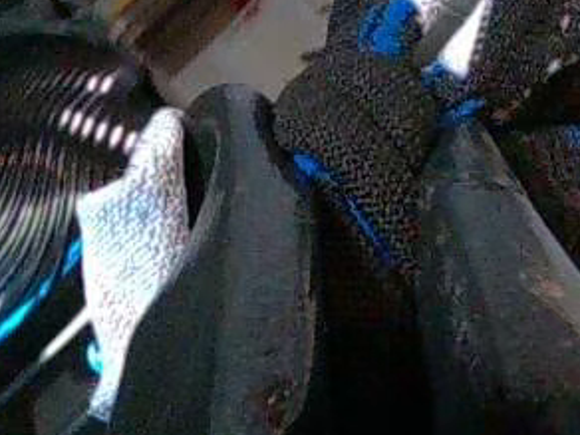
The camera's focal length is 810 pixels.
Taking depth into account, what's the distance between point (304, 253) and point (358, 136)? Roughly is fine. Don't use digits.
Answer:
Two centimetres.
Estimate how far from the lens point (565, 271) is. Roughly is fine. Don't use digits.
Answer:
Seven centimetres.
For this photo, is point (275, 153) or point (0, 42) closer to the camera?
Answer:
Point (275, 153).
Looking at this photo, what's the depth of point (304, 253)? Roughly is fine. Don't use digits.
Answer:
Seven centimetres.
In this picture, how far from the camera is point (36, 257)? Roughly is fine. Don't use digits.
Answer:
Eighty centimetres.
